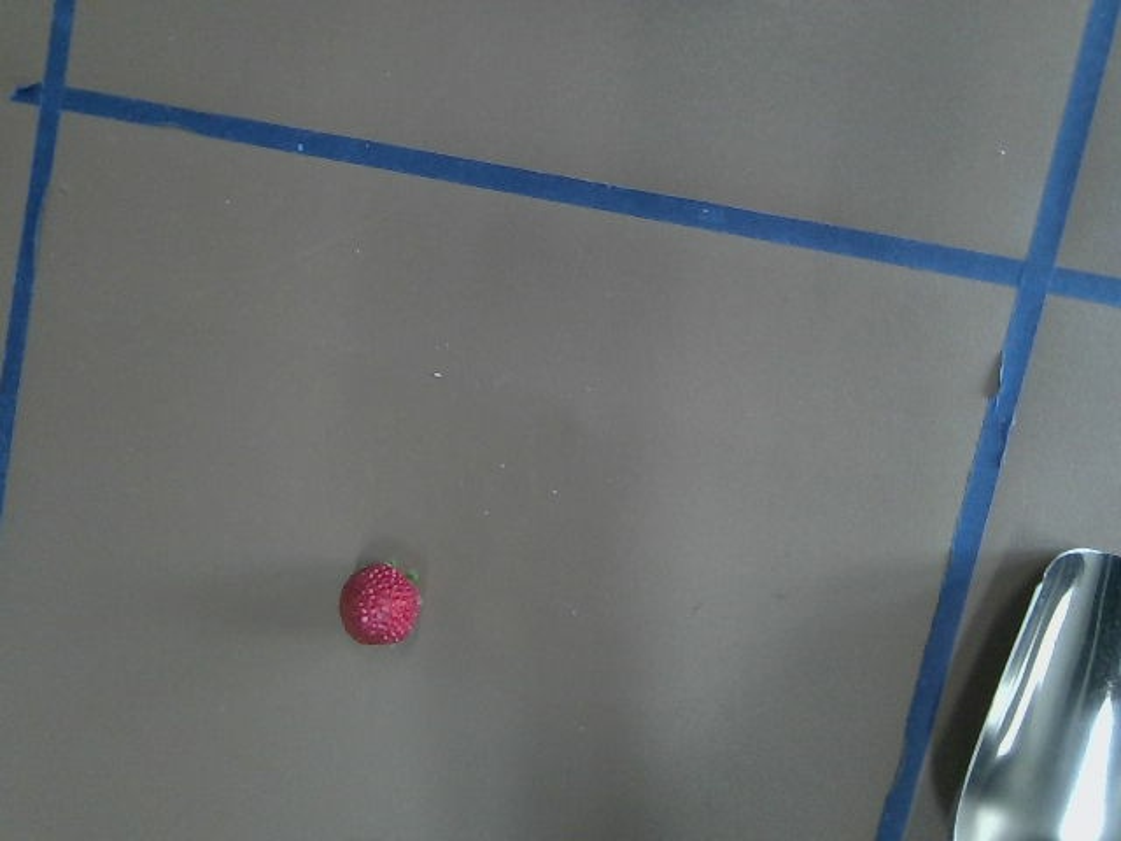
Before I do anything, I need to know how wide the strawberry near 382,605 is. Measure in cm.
3.1 cm
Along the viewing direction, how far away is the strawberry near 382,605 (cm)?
31.1 cm
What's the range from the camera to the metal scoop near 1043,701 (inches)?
11.5 in
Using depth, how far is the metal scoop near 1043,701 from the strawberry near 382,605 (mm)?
245 mm
